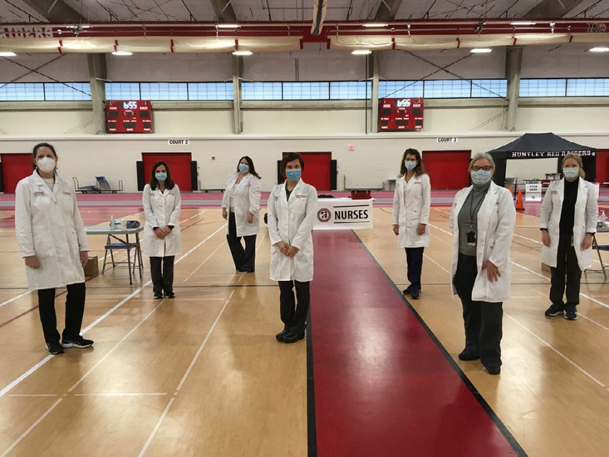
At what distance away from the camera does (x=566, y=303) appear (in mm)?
4684

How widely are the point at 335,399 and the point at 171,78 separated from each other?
2231 cm

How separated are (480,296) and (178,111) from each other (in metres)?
21.7

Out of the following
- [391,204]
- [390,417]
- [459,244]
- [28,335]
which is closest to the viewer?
[390,417]

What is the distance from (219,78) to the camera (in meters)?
22.2

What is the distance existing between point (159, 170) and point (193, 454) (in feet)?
12.5

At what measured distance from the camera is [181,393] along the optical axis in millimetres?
3162

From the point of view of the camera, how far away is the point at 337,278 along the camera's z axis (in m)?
6.46

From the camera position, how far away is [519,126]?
22.2 meters

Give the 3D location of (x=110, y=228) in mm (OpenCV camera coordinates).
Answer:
(-2911, 0, 6285)

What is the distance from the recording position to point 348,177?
75.0ft

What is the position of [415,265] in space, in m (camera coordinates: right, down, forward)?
(1.43, 0.48, 5.41)

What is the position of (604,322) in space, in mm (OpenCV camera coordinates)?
(3254, 1020, 4539)

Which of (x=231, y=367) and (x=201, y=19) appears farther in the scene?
(x=201, y=19)

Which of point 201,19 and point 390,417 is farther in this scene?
point 201,19

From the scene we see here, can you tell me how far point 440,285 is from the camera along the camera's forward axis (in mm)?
6113

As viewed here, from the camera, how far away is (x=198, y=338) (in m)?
4.26

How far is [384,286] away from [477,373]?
2581mm

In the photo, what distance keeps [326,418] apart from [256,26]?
17298 mm

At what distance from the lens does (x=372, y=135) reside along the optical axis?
2216 centimetres

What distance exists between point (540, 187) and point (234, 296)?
59.9 feet

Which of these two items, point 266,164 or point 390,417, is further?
point 266,164

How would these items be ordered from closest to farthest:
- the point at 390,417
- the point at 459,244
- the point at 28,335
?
1. the point at 390,417
2. the point at 459,244
3. the point at 28,335
